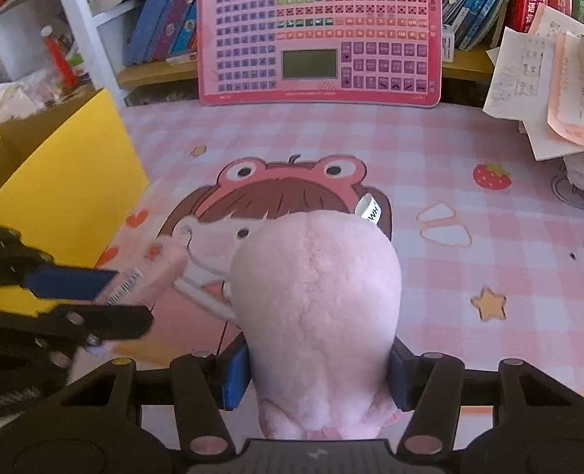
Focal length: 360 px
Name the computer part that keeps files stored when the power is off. The storage drive
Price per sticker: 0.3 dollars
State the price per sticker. 0.3 dollars
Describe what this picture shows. A black gripper is around a pale pink, rounded soft-looking item above a pink surface printed with a cartoon character, with a pink button panel behind and something yellow at the left.
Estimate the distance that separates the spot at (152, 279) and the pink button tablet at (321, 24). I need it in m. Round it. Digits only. 0.37
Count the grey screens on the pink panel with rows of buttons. One
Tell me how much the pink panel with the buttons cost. Can't tell from the photo
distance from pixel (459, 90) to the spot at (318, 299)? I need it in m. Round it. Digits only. 0.41
